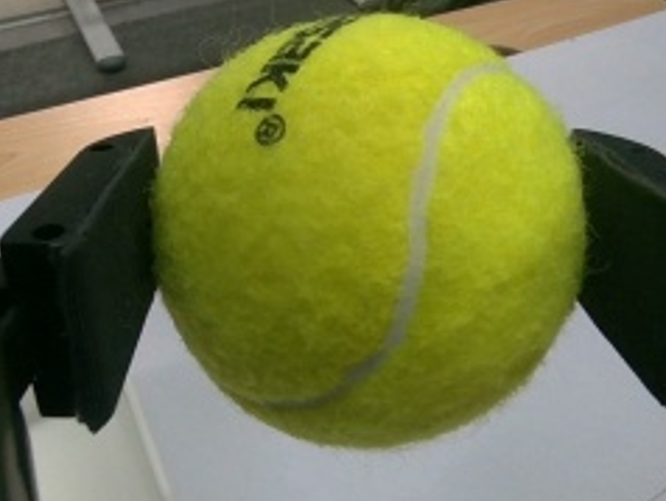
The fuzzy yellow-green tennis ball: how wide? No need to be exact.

Roughly 0.07 m.

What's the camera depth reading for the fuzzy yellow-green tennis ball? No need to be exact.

Roughly 0.08 m.

